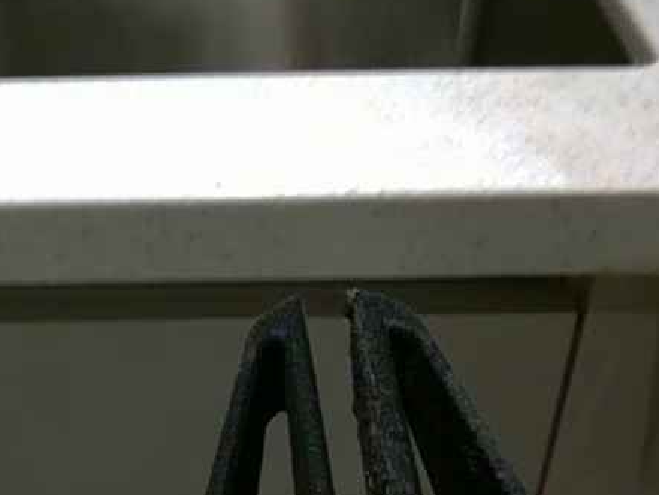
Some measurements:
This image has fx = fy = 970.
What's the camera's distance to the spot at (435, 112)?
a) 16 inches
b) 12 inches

a) 16 inches

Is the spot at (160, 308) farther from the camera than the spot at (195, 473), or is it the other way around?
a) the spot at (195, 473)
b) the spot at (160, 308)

a) the spot at (195, 473)

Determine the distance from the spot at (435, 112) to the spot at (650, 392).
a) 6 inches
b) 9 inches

a) 6 inches

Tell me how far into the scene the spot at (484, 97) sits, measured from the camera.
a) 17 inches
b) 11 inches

a) 17 inches

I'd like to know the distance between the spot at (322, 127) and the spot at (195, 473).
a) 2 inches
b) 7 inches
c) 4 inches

b) 7 inches

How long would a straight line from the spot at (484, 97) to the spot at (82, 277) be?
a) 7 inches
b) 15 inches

a) 7 inches

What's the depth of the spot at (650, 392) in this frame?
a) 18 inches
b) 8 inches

a) 18 inches

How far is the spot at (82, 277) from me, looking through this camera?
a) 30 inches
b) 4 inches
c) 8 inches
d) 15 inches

d) 15 inches

